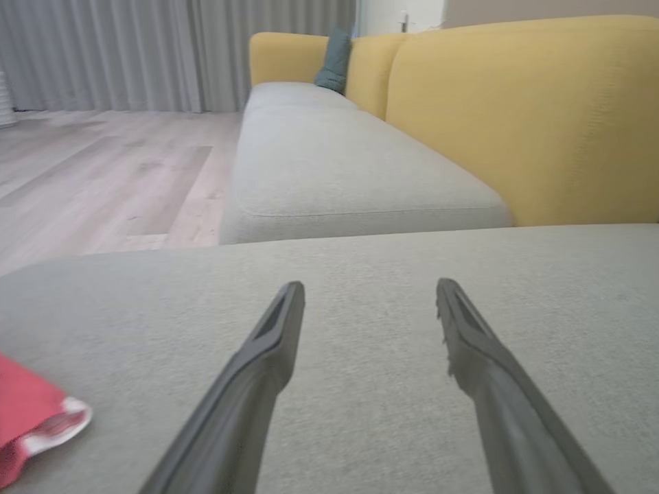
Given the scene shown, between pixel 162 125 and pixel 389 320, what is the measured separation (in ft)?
9.99

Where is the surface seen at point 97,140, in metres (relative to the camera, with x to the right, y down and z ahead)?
(-1.506, -0.696, 2.345)

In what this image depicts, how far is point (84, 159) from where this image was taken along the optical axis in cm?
195.7

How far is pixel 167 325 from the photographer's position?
0.27 metres

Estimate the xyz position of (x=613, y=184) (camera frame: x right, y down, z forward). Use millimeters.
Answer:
(525, -118, 562)

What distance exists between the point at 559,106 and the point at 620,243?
11.94 inches

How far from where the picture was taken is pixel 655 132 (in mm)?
519

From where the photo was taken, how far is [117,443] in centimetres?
18.9

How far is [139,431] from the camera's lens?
19.4 cm

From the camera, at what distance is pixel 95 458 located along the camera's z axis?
18.1 cm

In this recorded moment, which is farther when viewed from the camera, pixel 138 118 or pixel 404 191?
pixel 138 118

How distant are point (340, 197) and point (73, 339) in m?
0.43

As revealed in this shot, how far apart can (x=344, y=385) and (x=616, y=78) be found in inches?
25.52

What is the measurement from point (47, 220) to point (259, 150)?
3.208 feet

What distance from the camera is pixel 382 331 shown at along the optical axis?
25.6 centimetres

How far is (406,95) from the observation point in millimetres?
1287

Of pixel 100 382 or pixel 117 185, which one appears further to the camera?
pixel 117 185

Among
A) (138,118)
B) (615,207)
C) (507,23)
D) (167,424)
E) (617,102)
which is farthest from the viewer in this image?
(138,118)

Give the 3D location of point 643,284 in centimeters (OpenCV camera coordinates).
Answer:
(32.6, 3.8, 30.6)

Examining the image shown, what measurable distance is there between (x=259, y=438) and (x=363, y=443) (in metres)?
0.14

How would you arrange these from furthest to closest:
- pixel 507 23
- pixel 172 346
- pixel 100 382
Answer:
pixel 507 23
pixel 172 346
pixel 100 382

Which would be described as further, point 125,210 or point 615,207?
point 125,210

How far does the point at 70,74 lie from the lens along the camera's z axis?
3160 millimetres
